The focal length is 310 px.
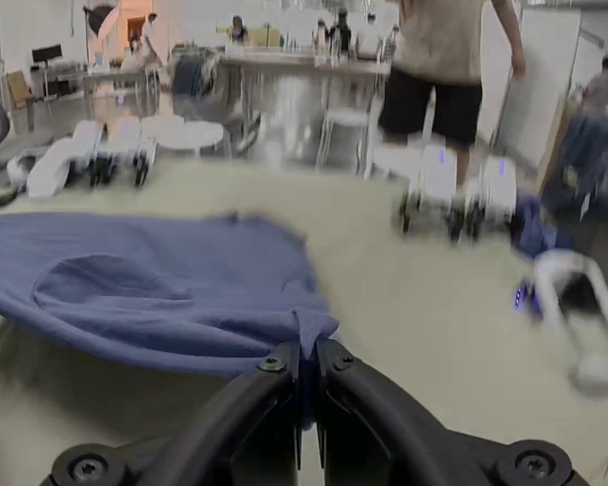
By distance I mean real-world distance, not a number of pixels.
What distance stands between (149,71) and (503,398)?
9.251ft

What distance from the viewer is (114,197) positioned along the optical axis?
0.729 metres

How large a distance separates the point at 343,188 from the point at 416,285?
391 millimetres

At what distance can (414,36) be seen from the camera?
1.045m

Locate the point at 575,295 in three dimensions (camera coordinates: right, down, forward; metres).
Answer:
(0.547, 0.124, 0.453)

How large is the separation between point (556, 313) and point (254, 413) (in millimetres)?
532

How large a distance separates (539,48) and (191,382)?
3851 mm

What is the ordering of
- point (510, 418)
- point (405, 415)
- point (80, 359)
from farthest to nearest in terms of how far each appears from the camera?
1. point (80, 359)
2. point (510, 418)
3. point (405, 415)

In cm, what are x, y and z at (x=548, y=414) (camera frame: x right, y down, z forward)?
(34.0, 25.6, 29.9)

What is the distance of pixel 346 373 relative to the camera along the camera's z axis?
8.2 cm

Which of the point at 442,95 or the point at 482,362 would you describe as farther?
the point at 442,95

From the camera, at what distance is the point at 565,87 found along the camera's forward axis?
191.6 cm

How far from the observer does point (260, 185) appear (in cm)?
82.1

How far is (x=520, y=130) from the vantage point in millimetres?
2724

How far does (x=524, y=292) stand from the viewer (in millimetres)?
488

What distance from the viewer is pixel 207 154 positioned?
1.246 m

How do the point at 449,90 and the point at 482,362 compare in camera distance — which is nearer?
the point at 482,362

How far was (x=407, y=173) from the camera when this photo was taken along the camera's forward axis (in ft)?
3.449

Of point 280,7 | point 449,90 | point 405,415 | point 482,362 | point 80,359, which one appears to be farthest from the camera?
point 280,7

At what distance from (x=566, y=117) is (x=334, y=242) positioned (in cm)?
80.9

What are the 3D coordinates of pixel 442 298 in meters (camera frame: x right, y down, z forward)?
(0.243, 0.103, 0.503)

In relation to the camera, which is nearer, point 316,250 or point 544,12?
point 316,250

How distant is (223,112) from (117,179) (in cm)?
182.5
